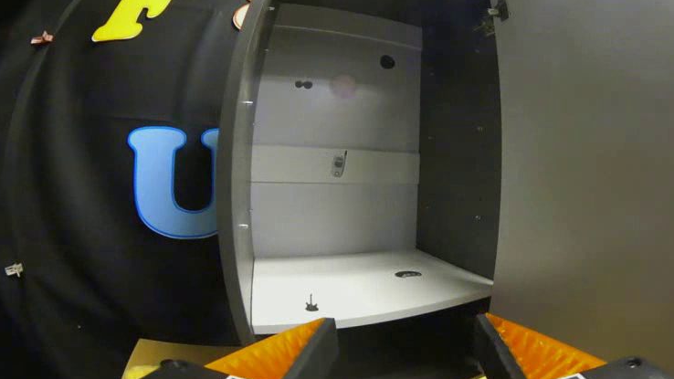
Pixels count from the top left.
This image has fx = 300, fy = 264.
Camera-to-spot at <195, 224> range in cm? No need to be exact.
68
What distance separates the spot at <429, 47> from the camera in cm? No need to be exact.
58
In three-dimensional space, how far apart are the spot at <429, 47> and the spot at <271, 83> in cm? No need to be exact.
37
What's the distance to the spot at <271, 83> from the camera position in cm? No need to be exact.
55
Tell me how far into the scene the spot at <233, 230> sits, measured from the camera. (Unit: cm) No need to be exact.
27
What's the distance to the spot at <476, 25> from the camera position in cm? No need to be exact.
40
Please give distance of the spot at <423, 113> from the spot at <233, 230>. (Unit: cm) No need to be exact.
51
